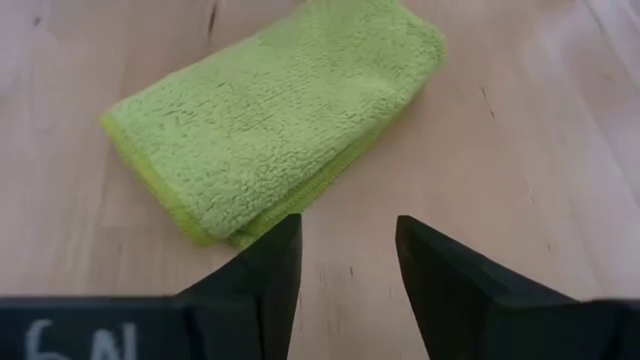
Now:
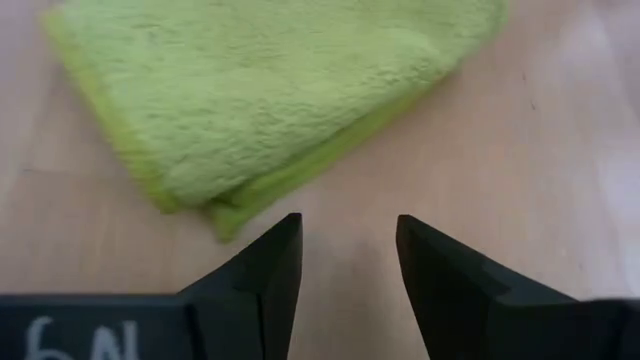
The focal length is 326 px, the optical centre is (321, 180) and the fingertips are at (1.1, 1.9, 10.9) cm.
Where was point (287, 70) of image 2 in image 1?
[276, 128]
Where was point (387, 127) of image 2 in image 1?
[368, 152]
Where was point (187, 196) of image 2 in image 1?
[217, 233]
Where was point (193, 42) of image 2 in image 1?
[205, 118]
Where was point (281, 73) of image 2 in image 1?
[272, 130]
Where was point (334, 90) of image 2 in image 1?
[314, 136]
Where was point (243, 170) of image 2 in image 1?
[254, 208]
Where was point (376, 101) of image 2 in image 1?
[349, 138]
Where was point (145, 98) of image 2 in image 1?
[179, 168]
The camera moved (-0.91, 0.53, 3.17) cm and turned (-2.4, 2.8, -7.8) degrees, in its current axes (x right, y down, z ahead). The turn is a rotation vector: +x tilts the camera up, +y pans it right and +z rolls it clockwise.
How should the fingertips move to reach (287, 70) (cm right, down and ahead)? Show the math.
Match in image 1: (276, 128)
Lens distortion: small
With the camera's turn undone = (276, 128) rotated by (2.4, -2.8, 7.8) degrees = (268, 107)
Shift in y = 107 − 70 = 37 px
Pixels from centre = 107 − 180 = -73 px
Depth = (focal length × move down − pixels from centre × move ahead) ÷ shift = (326 × 0.53 − (-73) × 3.17) ÷ 37 = (172.78 − (-231.41)) ÷ 37 = 404.19 ÷ 37 = 10.9 cm
Right of the camera = (x − centre x) × depth ÷ focal length = (287 − 321) × 10.9 ÷ 326 = -1.1 cm
Down from the camera = (y − centre y) × depth ÷ focal length = (70 − 180) × 10.9 ÷ 326 = -3.7 cm
Offset = (right, down, depth) − fingertips = (-1.1, -3.7, 10.9) − (1.1, 1.9, 10.9) = (-2.2, -5.6, 0.0) cm
Is that point where the fingertips would close? no
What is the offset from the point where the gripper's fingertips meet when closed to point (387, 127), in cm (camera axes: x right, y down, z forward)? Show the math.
Match in image 1: (368, 152)
Lens distortion: small
With the camera's turn undone = (368, 152) rotated by (2.4, -2.8, 7.8) degrees = (356, 144)
Shift in x = 356 − 387 = -31 px
Pixels from centre = 356 − 321 = 35 px
Depth = (focal length × move right − pixels from centre × move ahead) ÷ shift = (326 × (-0.91) − 35 × 3.17) ÷ (-31) = (-296.66 − 110.95) ÷ (-31) = -407.61 ÷ (-31) = 13.1 cm
Right of the camera = (x − centre x) × depth ÷ focal length = (387 − 321) × 13.1 ÷ 326 = 2.7 cm
Down from the camera = (y − centre y) × depth ÷ focal length = (127 − 180) × 13.1 ÷ 326 = -2.1 cm
Offset = (right, down, depth) − fingertips = (2.7, -2.1, 13.1) − (1.1, 1.9, 10.9) = (1.6, -4.0, 2.2) cm
Is that point where the fingertips would close? no
